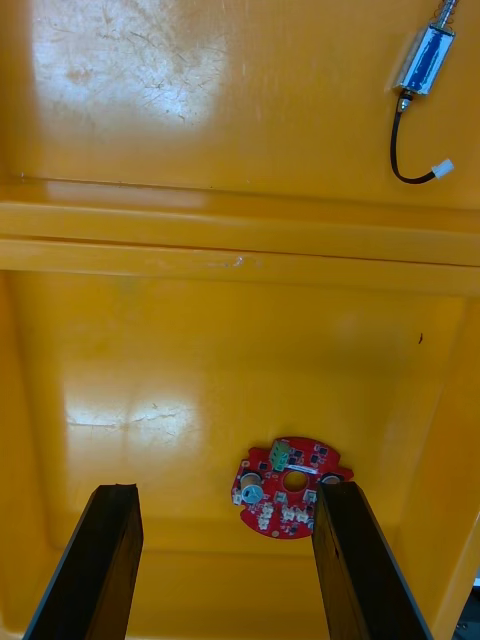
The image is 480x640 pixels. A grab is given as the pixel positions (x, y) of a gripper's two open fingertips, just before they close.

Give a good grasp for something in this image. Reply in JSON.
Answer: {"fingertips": [[377, 184], [432, 136]]}

